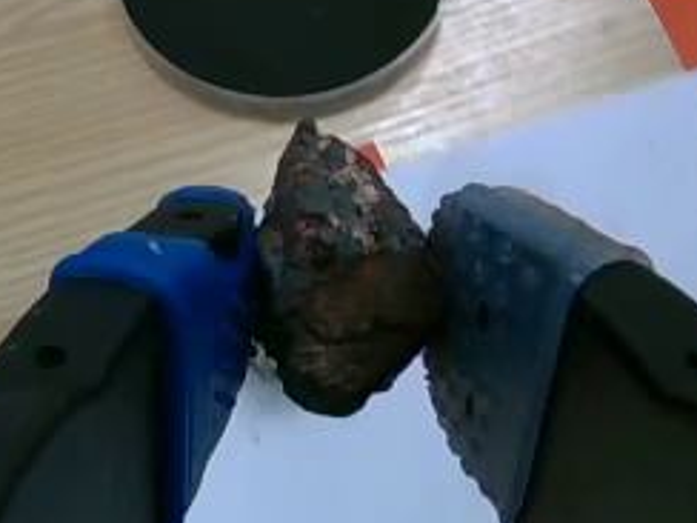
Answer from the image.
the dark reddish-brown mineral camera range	138mm.
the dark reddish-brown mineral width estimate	24mm.
